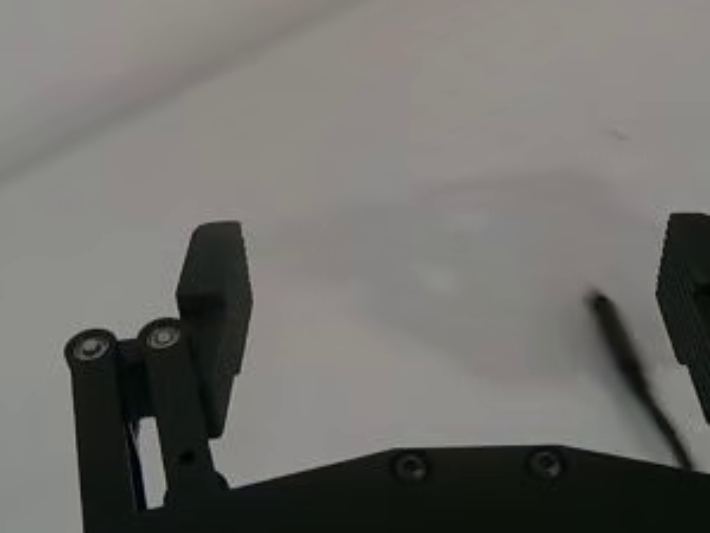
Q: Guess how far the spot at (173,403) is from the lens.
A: 6 inches
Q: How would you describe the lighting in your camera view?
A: Dim and greyish
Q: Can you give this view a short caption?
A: Open gripper over a pale surface
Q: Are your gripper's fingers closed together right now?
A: No, the two fingers are spread wide apart.
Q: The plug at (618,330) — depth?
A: 13 inches
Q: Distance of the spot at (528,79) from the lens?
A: 17 inches
